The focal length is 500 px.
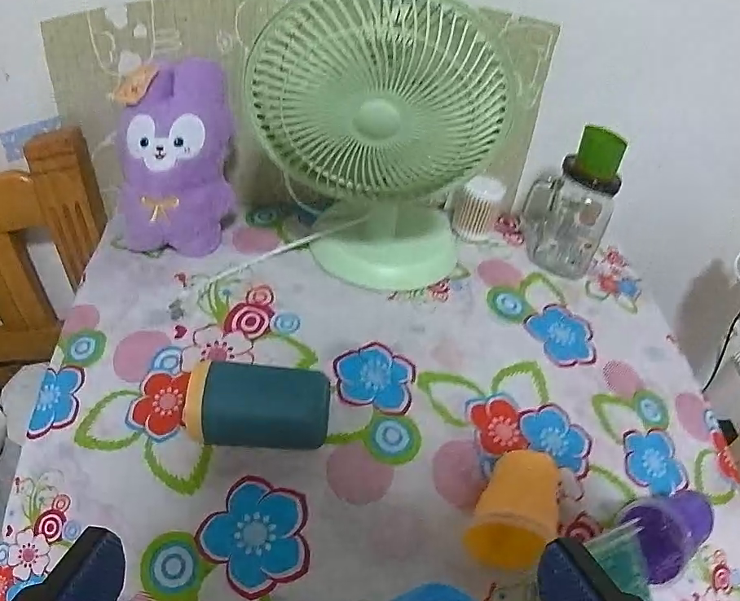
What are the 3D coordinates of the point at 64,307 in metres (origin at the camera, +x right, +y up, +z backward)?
(-0.477, 0.006, -0.686)

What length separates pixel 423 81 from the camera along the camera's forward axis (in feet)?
1.13

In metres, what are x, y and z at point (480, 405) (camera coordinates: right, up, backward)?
(0.101, -0.093, -0.440)

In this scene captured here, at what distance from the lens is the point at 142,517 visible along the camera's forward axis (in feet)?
1.07

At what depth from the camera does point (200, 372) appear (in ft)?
1.20

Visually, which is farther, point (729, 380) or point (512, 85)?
point (729, 380)

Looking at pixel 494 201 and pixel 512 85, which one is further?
pixel 494 201

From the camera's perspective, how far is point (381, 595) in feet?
1.01

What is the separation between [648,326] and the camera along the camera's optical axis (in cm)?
55.4

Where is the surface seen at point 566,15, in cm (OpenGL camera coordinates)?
(24.0, 35.4, -50.5)

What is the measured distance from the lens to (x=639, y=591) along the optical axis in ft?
0.87

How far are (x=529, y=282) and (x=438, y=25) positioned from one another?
0.34 m

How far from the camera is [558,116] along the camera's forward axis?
0.60 metres

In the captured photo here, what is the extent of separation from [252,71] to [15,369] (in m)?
0.70

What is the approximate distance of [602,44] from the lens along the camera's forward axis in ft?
1.74

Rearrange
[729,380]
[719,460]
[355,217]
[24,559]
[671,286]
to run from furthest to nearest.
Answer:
[729,380] > [671,286] > [355,217] > [719,460] > [24,559]

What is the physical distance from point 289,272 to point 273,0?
1.022 feet

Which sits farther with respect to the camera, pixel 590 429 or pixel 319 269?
pixel 319 269

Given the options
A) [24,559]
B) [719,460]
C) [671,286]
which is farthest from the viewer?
[671,286]

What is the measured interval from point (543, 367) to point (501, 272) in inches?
5.71

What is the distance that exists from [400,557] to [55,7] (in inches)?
25.71

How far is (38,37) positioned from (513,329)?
0.64 m

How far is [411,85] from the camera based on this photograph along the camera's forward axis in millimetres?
347
